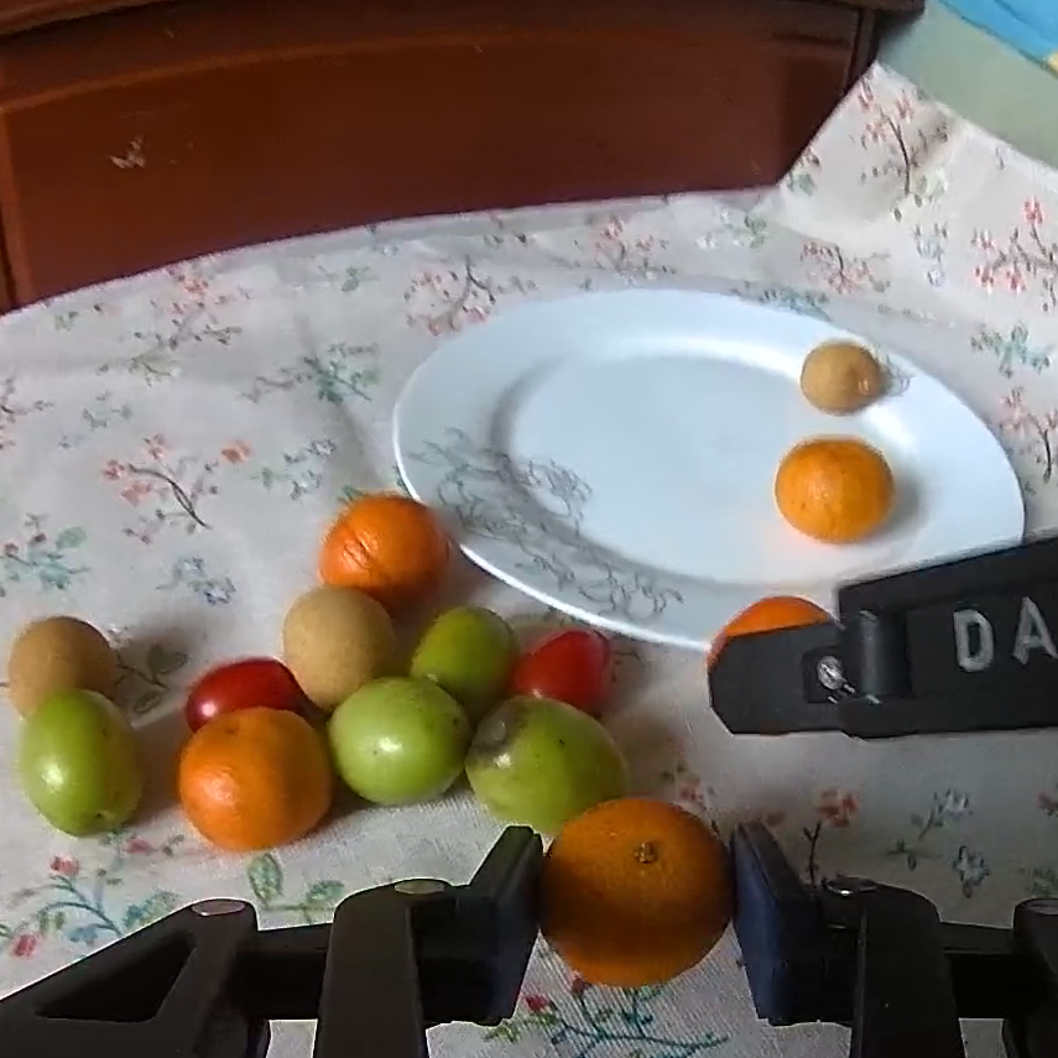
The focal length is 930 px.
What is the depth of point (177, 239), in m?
0.35
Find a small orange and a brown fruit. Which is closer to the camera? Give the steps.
Small orange: pixel (637, 879), depth ≈ 13.1 cm
Brown fruit: pixel (60, 655), depth ≈ 19.0 cm
Comparison: 13.1 < 19.0
Closer to the camera: small orange
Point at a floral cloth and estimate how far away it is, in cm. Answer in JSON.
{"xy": [142, 453], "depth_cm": 28.4}
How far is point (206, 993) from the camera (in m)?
0.08
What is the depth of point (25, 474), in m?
0.27
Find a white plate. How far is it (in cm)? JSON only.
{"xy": [595, 448], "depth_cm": 30.1}
